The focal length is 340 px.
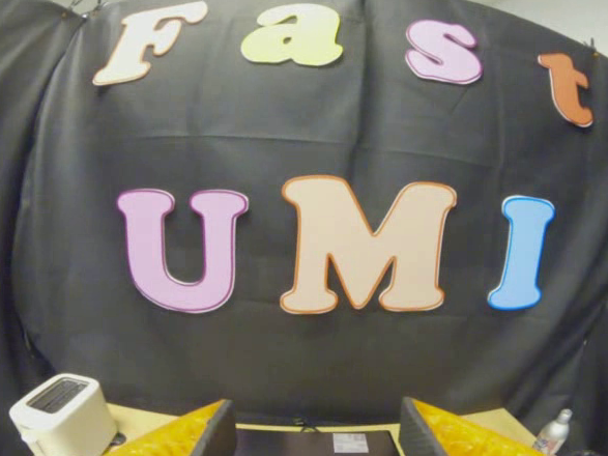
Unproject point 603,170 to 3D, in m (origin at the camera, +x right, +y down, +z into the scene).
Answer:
(0.844, -0.236, 0.677)

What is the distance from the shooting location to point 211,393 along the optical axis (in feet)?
2.312

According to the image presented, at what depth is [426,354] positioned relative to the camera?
69.5 cm

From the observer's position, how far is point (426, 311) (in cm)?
69.1

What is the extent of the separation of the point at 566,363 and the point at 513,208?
22.81 inches

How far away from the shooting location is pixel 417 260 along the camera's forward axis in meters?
0.681

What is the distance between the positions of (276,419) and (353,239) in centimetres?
53.3

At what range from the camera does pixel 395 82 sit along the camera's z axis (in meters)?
0.674

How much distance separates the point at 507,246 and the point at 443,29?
0.649m

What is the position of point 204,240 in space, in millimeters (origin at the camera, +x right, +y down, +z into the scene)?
(-208, 27, 688)

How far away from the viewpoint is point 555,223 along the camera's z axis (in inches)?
26.82

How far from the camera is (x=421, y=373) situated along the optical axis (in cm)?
69.7

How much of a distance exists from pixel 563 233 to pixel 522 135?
305 mm

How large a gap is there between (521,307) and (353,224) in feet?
1.596

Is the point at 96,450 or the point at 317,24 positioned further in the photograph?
the point at 317,24

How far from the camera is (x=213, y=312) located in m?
0.695

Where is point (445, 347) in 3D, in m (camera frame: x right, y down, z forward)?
(0.332, 0.313, 0.695)

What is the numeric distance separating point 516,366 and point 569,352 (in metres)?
0.217

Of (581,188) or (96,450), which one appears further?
(581,188)

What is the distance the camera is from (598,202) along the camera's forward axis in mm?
668

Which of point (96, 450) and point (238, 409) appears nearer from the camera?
point (96, 450)
